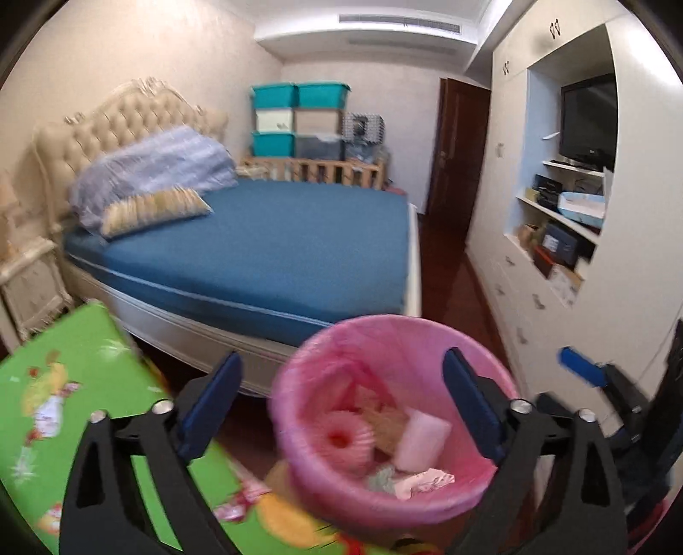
<question>What is the depth value of the spot at (167, 252)? Tell me briefly.</question>
<answer>About 29.4 inches.</answer>
<question>Measure the spot at (395, 291) to the spot at (229, 427), straight line. Answer in a sentence.</question>
<answer>It comes to 30.8 inches.</answer>
<question>Estimate the camera's range to the spot at (395, 291). Answer in a sentence.</question>
<answer>I'd estimate 26.8 inches.</answer>
<question>The spot at (412, 380) is how far from the camera? Answer in a sentence.</question>
<answer>The camera is 13.3 inches from the spot at (412, 380).</answer>
<question>Taking depth into account, what's the distance between the spot at (315, 166) and the spot at (412, 380)? Tell me briefly.</question>
<answer>Roughly 114.5 inches.</answer>
<question>Where along the depth axis is the spot at (569, 245), counting from the camera? Tell me briefly.</question>
<answer>33.3 inches.</answer>
